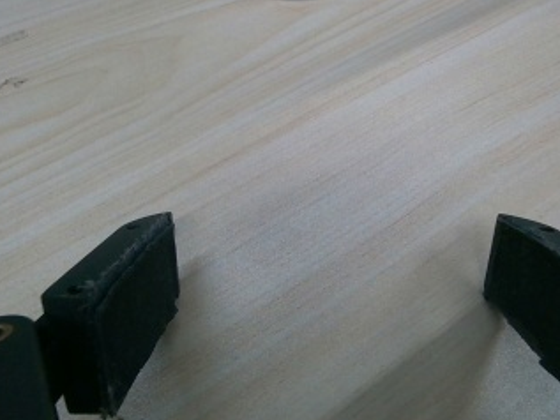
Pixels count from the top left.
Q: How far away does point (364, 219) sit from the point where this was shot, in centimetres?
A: About 14.3 centimetres from the camera.
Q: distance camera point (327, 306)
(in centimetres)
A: I'd say 12.9 centimetres.
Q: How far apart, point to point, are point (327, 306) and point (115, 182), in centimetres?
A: approx 9.7 centimetres
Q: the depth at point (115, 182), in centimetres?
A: It's roughly 15.7 centimetres from the lens.
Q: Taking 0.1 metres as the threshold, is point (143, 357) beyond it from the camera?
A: No
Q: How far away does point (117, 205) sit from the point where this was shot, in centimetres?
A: Somewhere near 14.6 centimetres.
